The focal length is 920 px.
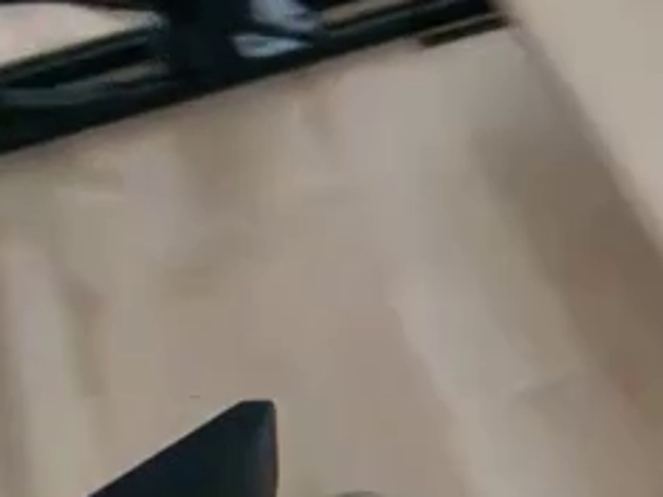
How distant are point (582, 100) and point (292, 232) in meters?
0.23

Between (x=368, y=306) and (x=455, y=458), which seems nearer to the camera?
(x=455, y=458)

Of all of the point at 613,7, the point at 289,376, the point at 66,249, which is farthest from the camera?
the point at 66,249

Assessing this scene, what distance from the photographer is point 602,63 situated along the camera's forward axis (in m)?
0.48

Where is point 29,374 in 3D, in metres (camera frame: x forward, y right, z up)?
(0.574, -0.186, -0.078)

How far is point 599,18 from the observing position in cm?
49.6

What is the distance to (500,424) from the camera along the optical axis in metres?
0.52

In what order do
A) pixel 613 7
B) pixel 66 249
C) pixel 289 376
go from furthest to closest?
pixel 66 249
pixel 289 376
pixel 613 7

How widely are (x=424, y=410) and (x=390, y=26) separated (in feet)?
1.05

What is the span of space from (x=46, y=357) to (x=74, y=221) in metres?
0.11

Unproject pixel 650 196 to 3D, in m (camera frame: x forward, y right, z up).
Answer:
(0.422, 0.151, 0.025)

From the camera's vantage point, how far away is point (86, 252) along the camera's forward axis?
0.62m

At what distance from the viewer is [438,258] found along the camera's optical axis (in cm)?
59.4

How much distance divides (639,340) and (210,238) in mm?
287

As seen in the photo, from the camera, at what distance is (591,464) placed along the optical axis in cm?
50.3

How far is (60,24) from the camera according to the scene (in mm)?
759

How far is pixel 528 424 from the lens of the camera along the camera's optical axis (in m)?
0.52

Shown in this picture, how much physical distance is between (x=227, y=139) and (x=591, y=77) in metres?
0.29

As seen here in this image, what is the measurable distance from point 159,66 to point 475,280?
295 millimetres

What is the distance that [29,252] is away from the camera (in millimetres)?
630

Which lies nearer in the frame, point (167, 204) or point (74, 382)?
point (74, 382)

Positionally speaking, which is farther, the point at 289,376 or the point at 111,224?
the point at 111,224

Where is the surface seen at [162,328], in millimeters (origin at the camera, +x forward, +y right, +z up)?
(583, -106, -51)
